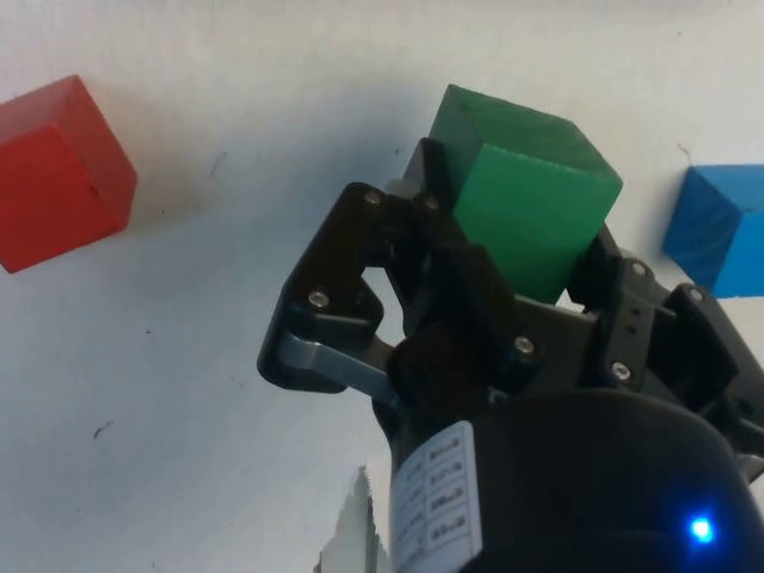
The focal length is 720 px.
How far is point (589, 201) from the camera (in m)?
0.199
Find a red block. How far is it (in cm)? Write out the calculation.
Location: (67, 173)
Edge pixels: (20, 96), (78, 246)
Span in the image = sqrt((78 - 20)^2 + (246 - 96)^2) = 161 px
Real span ≈ 6.4 cm
Depth = focal length * real span / span in the image = 720 * 6.4 / 161 = 28.6 cm
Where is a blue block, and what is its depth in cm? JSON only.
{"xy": [714, 238], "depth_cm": 35.3}
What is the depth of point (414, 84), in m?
0.320
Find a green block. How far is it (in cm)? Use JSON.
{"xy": [534, 190], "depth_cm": 19.8}
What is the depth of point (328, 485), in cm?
46.1
